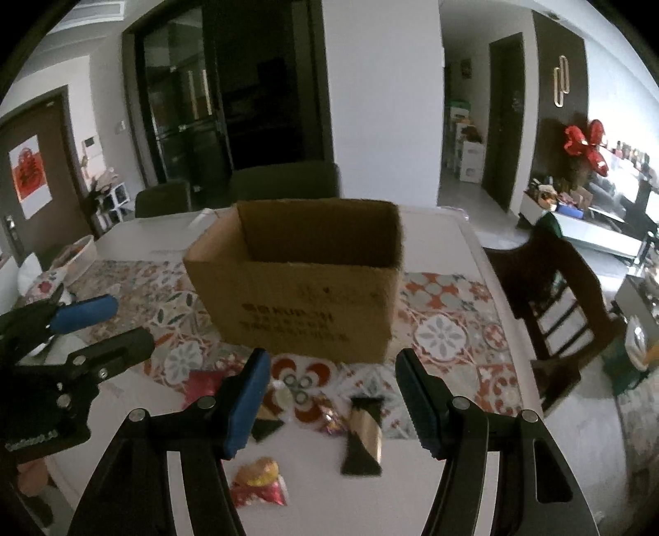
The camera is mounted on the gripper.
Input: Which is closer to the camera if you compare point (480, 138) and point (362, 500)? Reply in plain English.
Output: Point (362, 500).
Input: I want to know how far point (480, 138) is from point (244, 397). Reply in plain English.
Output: Just about 3.830 m.
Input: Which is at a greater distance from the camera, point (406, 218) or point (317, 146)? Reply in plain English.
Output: Point (317, 146) lies farther out.
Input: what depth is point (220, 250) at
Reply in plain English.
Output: Roughly 0.315 m.
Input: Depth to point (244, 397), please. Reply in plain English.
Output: Estimated at 0.082 m.
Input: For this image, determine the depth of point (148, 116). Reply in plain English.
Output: Somewhere near 1.214 m.
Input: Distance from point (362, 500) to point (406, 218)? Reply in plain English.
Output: About 0.571 m.
